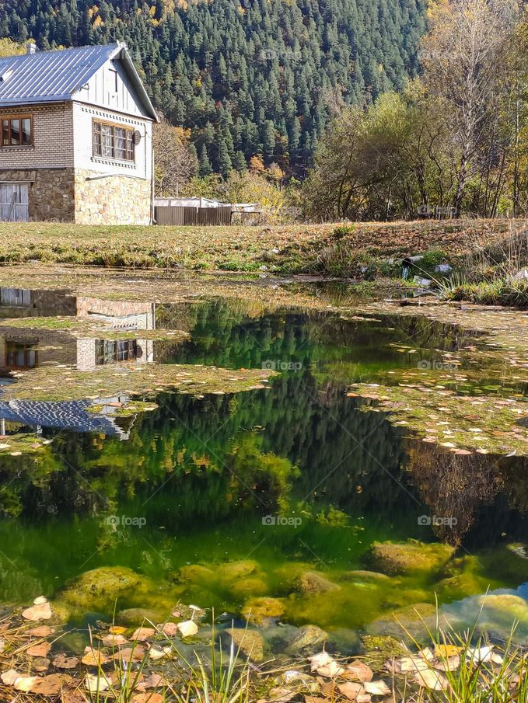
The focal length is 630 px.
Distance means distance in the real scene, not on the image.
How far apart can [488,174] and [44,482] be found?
25318 mm

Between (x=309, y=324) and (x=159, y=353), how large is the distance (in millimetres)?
3049

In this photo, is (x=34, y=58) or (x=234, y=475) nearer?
(x=234, y=475)

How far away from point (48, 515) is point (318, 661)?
164cm

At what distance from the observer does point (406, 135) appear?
27.7m

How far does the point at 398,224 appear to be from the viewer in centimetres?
1776

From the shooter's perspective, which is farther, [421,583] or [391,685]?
[421,583]

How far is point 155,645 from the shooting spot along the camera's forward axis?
87.1 inches

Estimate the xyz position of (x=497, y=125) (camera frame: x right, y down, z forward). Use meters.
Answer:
(9.21, -8.95, 24.57)

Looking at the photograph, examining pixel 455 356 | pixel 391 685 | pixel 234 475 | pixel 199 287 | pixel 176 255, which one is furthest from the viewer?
pixel 176 255

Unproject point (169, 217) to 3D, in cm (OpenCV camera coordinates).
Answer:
(-544, -774, 3627)

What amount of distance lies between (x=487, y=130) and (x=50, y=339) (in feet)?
75.3

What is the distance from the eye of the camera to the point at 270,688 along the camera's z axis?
78.8 inches

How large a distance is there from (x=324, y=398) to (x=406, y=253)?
11051 millimetres

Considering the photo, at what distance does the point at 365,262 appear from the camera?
15788mm

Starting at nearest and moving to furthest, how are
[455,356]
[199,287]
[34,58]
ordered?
[455,356] → [199,287] → [34,58]

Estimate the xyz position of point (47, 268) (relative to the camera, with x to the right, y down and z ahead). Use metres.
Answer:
(-5.67, -2.19, 16.54)

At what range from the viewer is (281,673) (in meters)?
2.09

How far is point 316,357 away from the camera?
7.08 meters

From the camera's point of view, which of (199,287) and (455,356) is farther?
(199,287)

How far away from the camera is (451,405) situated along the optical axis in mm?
5175

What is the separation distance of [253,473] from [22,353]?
398 cm

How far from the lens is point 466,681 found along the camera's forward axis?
179cm
